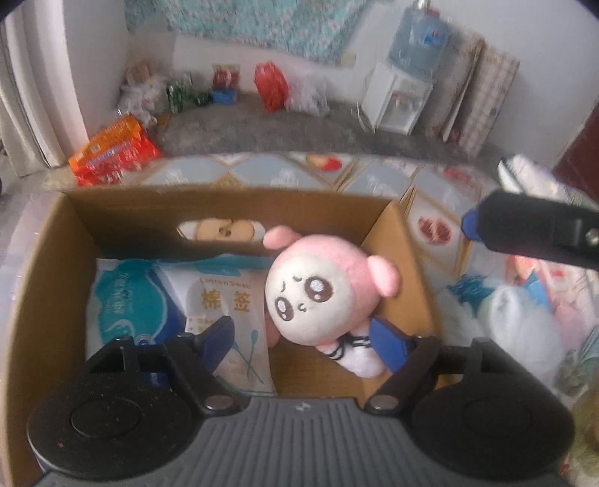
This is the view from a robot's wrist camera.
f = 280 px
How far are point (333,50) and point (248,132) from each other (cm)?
69.3 cm
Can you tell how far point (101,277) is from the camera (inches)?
8.0 in
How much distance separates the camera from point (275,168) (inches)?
15.3 in
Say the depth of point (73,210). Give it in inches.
6.8 in
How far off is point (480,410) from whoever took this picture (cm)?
4.9 cm
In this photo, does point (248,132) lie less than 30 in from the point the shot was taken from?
no
